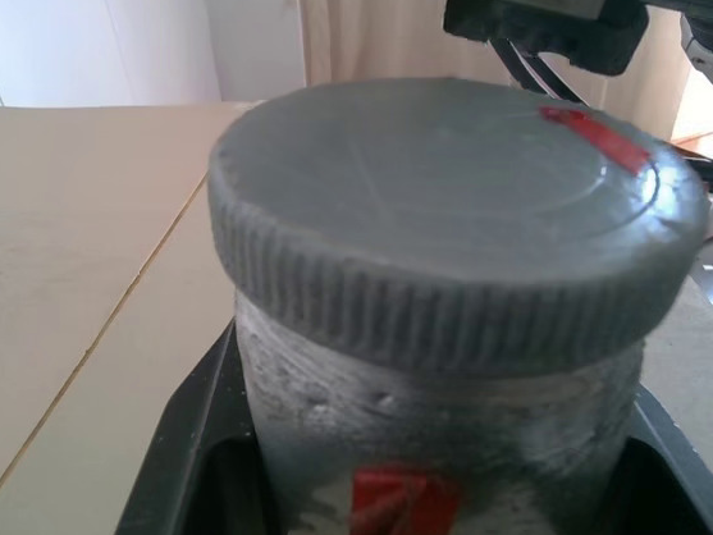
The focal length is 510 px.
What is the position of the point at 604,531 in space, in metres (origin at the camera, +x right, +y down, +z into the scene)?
(0.032, 0.035, 0.066)

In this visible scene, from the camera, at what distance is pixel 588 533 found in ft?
0.217

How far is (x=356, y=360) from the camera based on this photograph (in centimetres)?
5.3

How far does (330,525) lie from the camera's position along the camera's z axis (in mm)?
60

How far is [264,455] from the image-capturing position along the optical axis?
62 millimetres

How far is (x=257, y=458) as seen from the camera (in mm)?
62

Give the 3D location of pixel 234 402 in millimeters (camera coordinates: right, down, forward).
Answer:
(-15, 17, 64)

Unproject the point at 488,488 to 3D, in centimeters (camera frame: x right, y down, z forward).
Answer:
(1.5, 2.5, 5.7)

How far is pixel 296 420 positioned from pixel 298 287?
15mm

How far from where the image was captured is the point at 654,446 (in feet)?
0.204

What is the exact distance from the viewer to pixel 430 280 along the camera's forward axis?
0.159 feet

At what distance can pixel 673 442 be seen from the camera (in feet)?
0.208

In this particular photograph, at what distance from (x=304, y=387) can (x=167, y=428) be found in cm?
2.0

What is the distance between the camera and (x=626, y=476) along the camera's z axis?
6.4cm

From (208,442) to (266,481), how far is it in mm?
10
